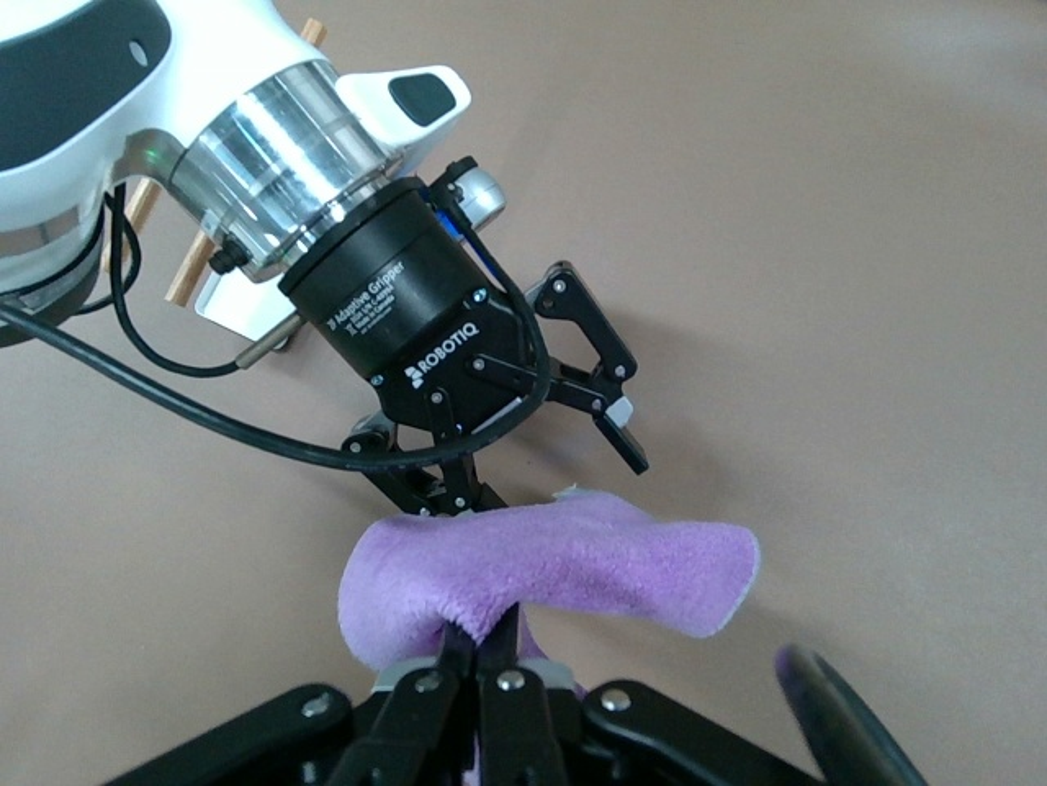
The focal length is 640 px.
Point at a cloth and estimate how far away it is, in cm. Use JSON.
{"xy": [583, 552], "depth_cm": 16.6}
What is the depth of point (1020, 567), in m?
0.362
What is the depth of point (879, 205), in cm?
43.5
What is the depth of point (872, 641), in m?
0.373
